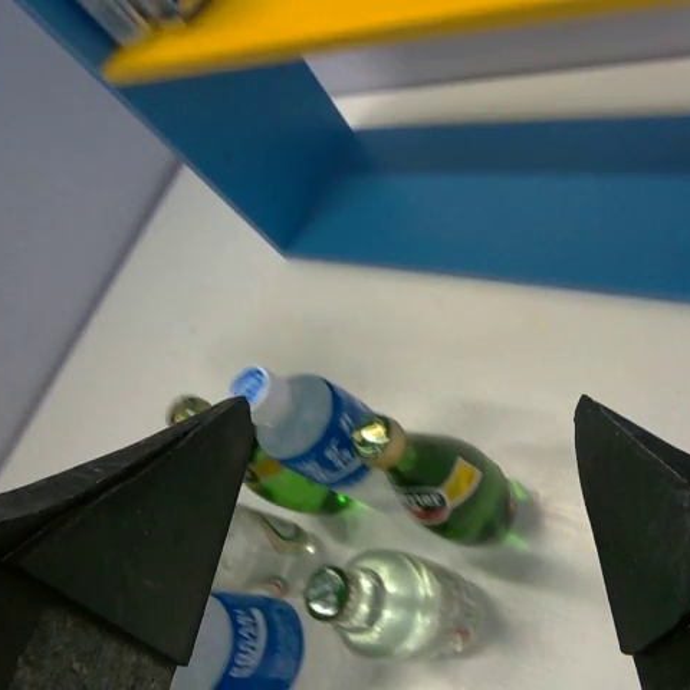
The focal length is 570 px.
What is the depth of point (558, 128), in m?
0.59
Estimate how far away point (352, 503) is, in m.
0.50
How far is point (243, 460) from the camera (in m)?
0.15
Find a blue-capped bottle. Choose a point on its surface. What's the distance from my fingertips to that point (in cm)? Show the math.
Where the fingertips would meet: at (409, 412), depth ~ 14.9 cm
Blue-capped bottle: at (305, 417), depth ~ 34.3 cm
Ahead = object depth - fingertip depth = 34.3 - 14.9 = 19.4 cm
Right of the fingertips ~ -7.0 cm
Down from the fingertips ~ 2.7 cm
Straight-line distance = sqrt(ahead**2 + right**2 + down**2) = sqrt(19.4**2 + (-7.0)**2 + 2.7**2) = 20.8 cm
